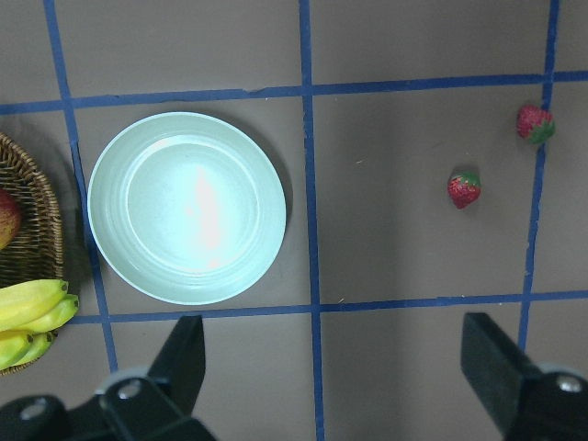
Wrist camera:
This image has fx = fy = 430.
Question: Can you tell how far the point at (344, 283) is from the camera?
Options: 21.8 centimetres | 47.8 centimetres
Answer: 47.8 centimetres

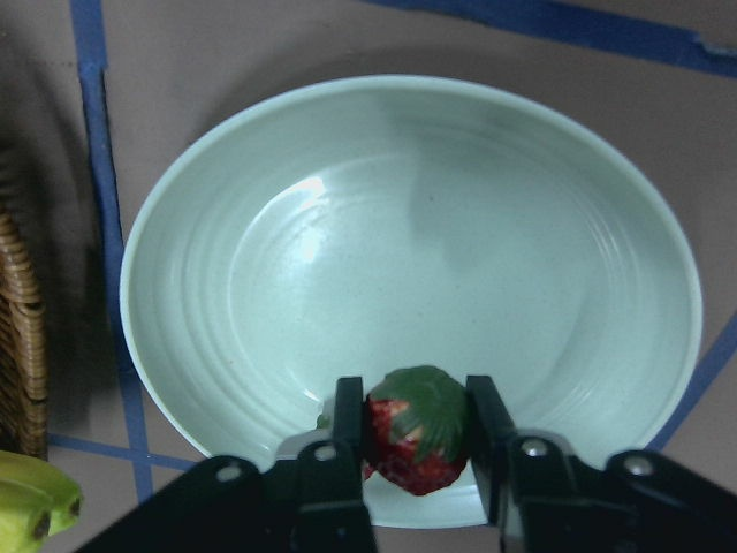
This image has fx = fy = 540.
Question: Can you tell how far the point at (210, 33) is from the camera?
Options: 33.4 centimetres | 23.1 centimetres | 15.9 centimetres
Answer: 15.9 centimetres

